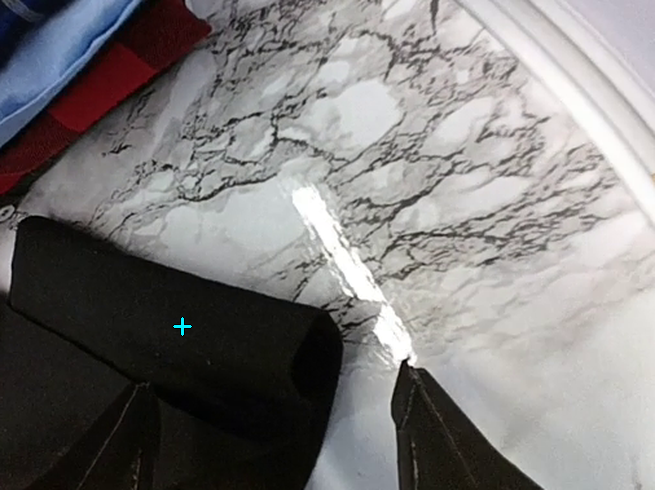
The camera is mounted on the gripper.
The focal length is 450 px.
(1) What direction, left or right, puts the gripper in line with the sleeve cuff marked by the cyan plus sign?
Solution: left
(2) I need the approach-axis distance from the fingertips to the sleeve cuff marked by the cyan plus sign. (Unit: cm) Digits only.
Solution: 2.8
